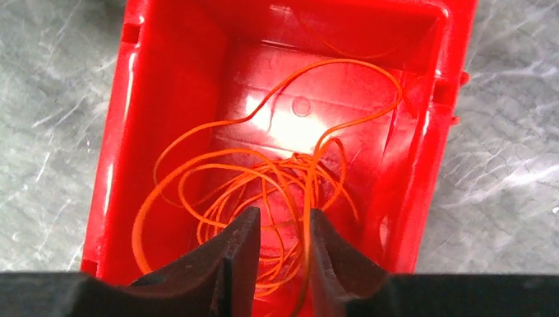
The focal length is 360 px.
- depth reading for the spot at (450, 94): 11.4 centimetres
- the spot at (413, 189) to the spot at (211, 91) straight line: 11.8 centimetres
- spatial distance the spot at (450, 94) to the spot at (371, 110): 7.7 centimetres
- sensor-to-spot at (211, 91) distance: 19.1 centimetres
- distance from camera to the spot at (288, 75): 19.8 centimetres
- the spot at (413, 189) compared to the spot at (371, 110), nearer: The spot at (413, 189)
